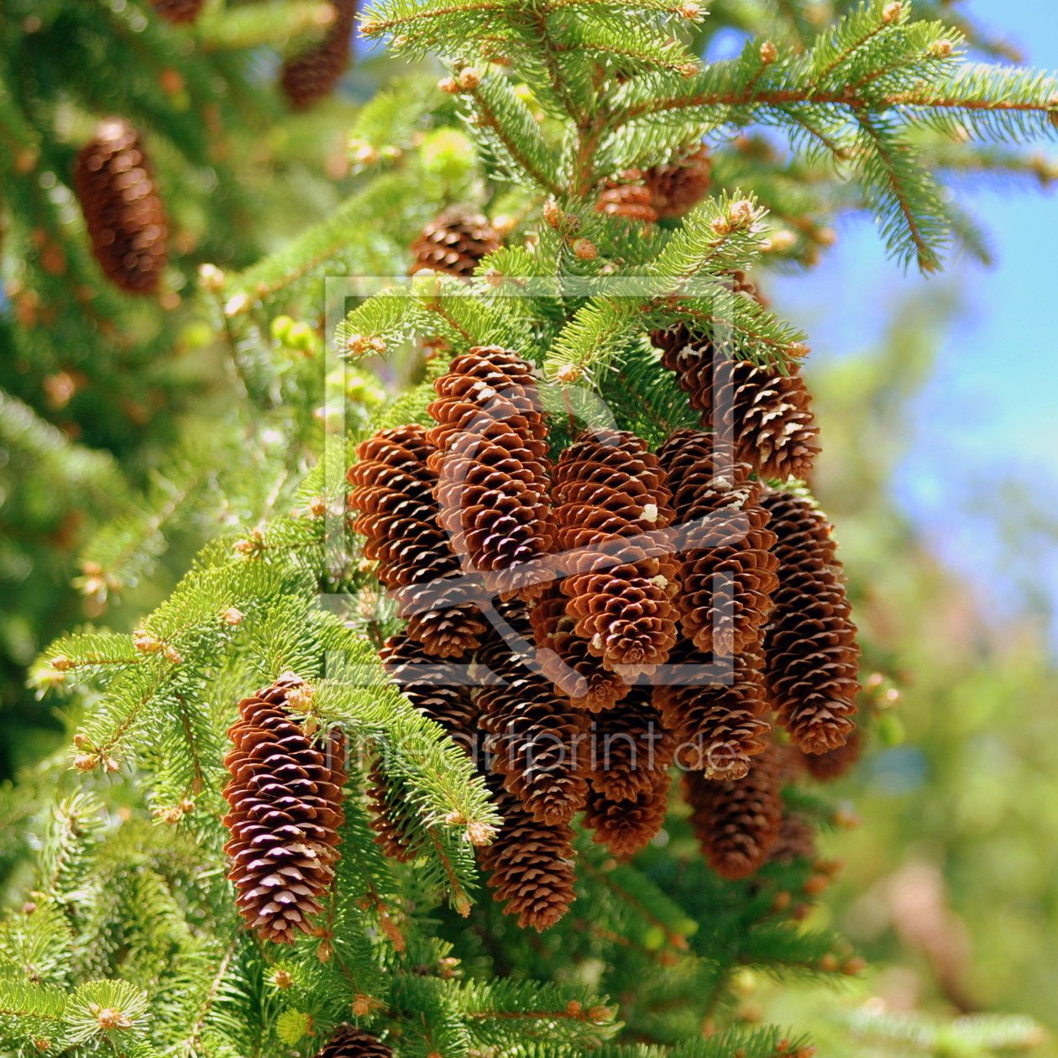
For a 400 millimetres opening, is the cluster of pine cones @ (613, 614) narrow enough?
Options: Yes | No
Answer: Yes
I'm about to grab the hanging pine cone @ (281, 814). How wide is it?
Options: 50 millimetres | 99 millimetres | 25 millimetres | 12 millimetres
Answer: 50 millimetres
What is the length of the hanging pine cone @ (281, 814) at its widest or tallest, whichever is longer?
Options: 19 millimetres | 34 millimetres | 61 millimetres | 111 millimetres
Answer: 111 millimetres
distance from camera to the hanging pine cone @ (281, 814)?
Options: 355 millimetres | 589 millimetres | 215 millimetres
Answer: 589 millimetres
